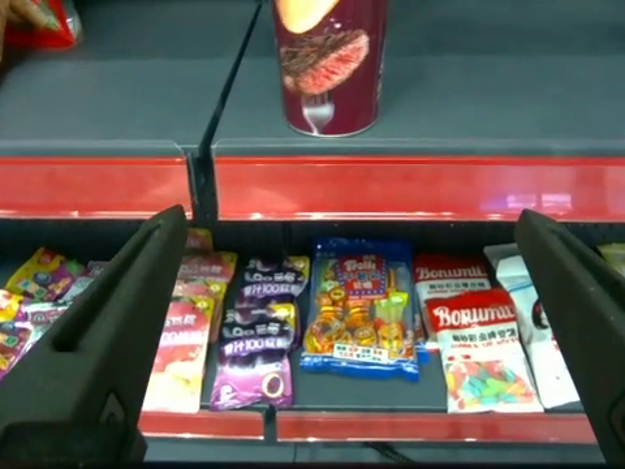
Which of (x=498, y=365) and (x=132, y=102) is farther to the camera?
(x=498, y=365)

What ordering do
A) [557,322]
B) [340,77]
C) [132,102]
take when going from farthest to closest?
[132,102] > [340,77] > [557,322]

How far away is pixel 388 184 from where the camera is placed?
0.265m

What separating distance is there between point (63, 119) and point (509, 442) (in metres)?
0.643

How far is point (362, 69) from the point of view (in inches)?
9.84

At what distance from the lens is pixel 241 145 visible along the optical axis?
0.271m

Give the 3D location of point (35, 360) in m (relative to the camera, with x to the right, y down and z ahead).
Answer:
(-0.051, 0.023, 0.080)

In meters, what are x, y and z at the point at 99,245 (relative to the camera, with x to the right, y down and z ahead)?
(-0.386, 0.021, 0.787)

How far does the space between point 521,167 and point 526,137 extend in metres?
0.023

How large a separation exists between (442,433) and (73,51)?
0.610 m

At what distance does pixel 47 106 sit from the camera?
12.88 inches

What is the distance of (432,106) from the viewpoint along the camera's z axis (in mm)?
301

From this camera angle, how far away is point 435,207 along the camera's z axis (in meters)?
0.265

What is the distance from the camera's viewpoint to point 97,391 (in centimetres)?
7.8

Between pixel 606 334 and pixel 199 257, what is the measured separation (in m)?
0.696

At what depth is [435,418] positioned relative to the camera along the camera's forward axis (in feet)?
1.824

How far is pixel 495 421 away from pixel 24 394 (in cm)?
60.7

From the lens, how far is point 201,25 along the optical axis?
0.438 meters

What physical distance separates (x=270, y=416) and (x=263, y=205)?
39.0 centimetres

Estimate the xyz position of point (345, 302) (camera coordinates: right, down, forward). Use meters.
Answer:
(0.050, 0.103, 0.636)

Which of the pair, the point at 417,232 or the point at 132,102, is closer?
the point at 132,102

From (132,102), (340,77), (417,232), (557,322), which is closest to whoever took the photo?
(557,322)

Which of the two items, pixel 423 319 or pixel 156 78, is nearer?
pixel 156 78
